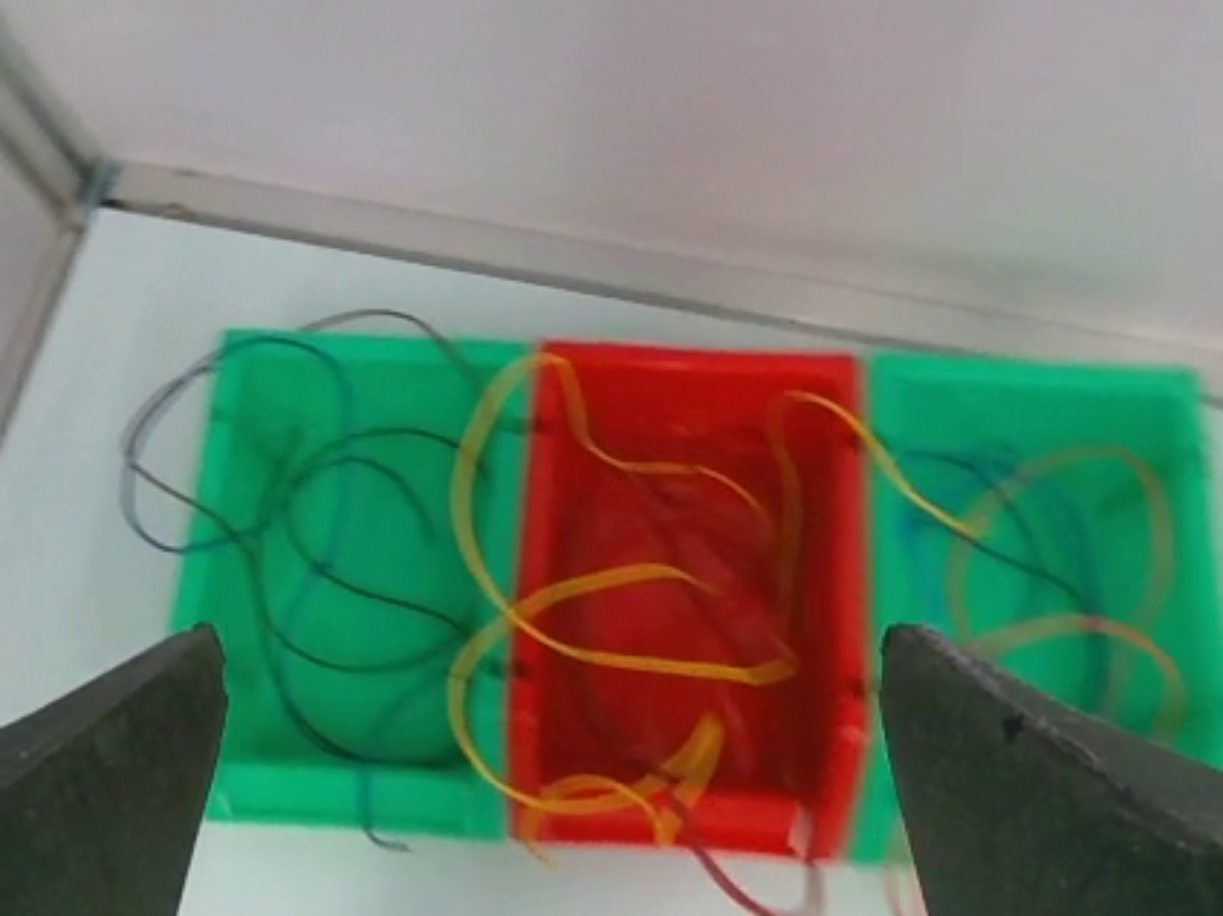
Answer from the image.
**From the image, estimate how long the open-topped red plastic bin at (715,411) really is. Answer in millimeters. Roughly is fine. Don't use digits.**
one hundred seventy-six millimetres

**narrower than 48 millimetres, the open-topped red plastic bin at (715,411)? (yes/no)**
no

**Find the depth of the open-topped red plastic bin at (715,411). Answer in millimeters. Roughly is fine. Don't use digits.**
four hundred forty-three millimetres

